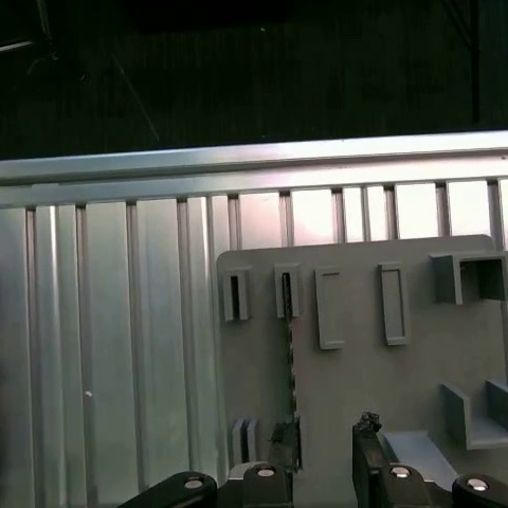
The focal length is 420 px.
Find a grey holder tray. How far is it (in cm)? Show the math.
Pixel: (396, 323)
Edges: (224, 382), (505, 364)
Size in pixels = √((505 − 224)² + (382 − 364)²) = 282 px
True size ≈ 20.8 cm
Depth = focal length × true size ÷ size in pixels = 420 × 20.8 ÷ 282 = 31.0 cm
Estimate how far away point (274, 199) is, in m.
0.320
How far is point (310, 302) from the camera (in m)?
0.310
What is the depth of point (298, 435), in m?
0.293
